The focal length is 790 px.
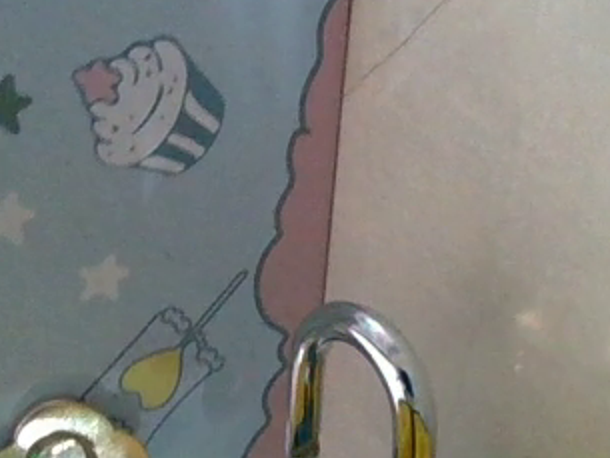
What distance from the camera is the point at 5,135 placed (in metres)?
0.09

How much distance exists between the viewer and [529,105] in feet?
0.28

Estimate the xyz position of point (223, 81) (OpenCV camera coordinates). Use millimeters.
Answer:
(-10, -19, 101)

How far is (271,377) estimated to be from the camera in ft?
0.40

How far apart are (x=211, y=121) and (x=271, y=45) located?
13 millimetres

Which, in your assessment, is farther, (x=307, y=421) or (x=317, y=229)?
(x=317, y=229)

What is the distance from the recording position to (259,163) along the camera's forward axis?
0.355 feet

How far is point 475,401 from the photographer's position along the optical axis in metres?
0.10

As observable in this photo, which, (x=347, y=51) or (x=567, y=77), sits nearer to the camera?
(x=567, y=77)

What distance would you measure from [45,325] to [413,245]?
0.05 m

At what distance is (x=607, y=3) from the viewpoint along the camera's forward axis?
75 mm

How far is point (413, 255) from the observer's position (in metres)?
0.10

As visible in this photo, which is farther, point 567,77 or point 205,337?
point 205,337

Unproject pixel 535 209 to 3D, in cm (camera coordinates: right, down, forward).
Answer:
(2.5, -0.2, 8.6)

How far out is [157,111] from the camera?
9.8 centimetres

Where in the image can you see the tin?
(87, 179)

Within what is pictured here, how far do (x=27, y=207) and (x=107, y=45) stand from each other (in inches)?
0.84
